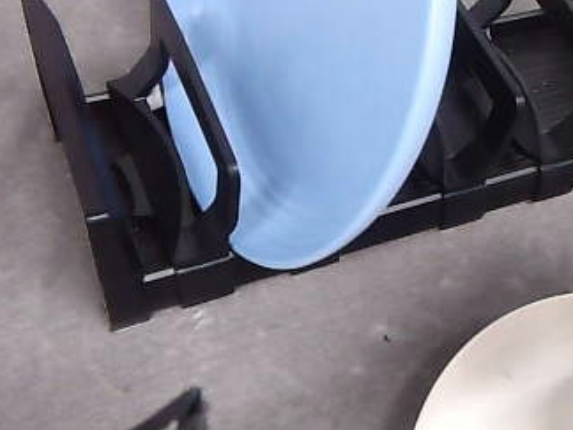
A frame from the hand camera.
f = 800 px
Compute the depth of the point at x=253, y=276 in camera coordinates. Use a full sentence.
Answer: The distance from the camera to the point at x=253, y=276 is 370 mm.
distance from camera to the blue plate located at x=308, y=7? Use a full sentence.
Answer: The camera depth at the blue plate located at x=308, y=7 is 337 mm.
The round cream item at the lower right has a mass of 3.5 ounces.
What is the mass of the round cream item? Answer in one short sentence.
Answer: Its mass is 3.5 ounces.
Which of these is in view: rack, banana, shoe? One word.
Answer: Rack
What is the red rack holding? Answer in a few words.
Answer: The rack is black, not red.
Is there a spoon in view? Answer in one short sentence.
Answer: No, there is no spoon in view.
How far is the point at x=142, y=147 from where the picture was taken? Use a full sentence.
Answer: The estimated depth of the point at x=142, y=147 from the camera is 394 mm.
